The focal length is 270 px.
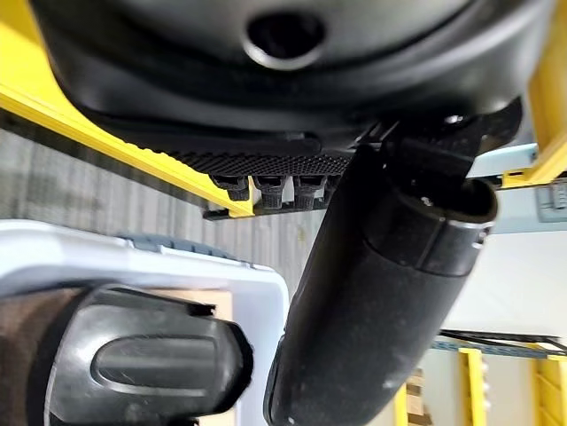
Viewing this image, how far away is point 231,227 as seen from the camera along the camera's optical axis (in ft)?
3.208

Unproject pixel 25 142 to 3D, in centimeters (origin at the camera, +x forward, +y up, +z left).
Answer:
(48.0, 15.0, 49.3)

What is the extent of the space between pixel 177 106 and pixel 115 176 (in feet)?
2.318

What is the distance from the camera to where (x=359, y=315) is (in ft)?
0.184

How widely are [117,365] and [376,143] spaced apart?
0.952 feet

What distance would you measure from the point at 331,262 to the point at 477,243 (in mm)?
27

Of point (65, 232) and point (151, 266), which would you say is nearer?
point (65, 232)

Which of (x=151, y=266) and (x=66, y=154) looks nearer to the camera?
(x=151, y=266)

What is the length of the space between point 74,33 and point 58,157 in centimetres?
66.1

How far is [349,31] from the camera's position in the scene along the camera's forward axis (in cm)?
3.9

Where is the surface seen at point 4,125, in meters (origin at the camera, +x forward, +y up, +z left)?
(0.455, 0.173, 0.508)

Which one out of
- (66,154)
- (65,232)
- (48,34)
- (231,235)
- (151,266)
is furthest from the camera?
(231,235)

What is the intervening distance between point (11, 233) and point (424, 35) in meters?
0.187

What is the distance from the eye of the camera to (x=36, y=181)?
49.2 centimetres

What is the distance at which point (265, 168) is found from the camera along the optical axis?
0.087 m

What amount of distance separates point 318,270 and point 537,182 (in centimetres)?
72.9

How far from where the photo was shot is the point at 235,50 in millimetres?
43

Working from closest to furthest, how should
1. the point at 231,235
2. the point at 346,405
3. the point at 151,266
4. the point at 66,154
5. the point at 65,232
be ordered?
the point at 346,405 → the point at 65,232 → the point at 151,266 → the point at 66,154 → the point at 231,235

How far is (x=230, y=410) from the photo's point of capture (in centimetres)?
34.8

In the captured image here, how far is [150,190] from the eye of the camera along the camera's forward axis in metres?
0.702

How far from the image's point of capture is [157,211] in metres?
0.714

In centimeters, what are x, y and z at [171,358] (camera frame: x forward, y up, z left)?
(27.9, -13.8, 13.0)

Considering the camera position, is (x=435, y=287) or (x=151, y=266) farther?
(x=151, y=266)
